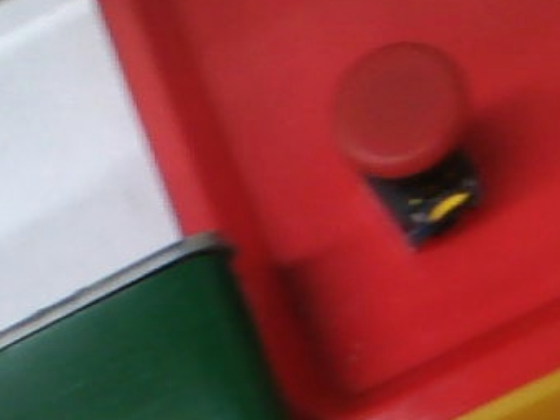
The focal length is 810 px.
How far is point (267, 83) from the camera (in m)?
0.324
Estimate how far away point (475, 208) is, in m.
0.294
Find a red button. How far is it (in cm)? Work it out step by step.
Position in the image: (401, 107)
Opposite edges: (400, 43), (400, 177)
Apparent span = 177 - 43 = 134 px
True span ≈ 3.9 cm
Depth = focal length × true span / apparent span = 810 × 3.9 / 134 = 23.6 cm
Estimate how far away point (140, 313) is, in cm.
23.3
